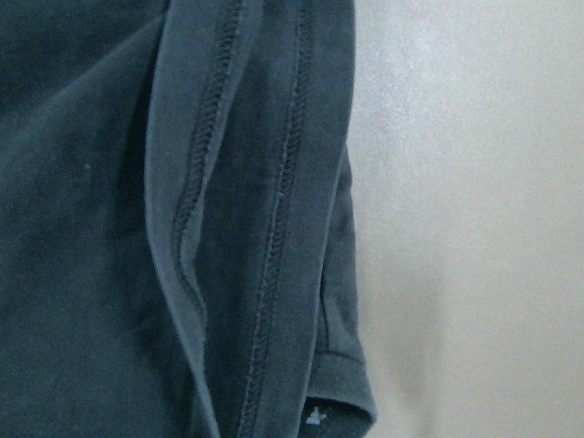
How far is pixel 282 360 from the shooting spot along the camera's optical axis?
0.478 ft

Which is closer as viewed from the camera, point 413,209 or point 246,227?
point 246,227

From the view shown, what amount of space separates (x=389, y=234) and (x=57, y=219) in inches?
4.76

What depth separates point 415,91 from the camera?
0.592 feet

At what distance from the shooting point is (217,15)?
142mm

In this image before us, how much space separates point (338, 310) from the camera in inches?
6.19

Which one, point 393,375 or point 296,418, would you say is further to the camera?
point 393,375

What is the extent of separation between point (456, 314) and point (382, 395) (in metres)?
0.04

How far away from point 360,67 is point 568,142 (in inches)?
4.10

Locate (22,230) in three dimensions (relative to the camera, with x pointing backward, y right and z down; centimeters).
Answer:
(-13.3, -8.6, 0.4)

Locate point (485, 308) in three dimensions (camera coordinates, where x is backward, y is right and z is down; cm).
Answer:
(-17.7, 8.1, 3.8)

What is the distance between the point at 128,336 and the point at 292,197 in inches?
2.89

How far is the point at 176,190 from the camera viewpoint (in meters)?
0.14

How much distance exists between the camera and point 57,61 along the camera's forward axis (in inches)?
5.35

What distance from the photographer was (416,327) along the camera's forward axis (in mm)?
170

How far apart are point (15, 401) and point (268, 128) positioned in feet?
0.40

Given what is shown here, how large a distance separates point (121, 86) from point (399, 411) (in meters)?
0.16

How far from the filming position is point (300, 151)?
6.03 inches

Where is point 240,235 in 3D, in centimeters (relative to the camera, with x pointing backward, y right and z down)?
(-15.1, -1.9, 0.7)

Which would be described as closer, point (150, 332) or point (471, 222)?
point (150, 332)

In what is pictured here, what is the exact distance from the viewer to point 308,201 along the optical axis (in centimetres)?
15.4
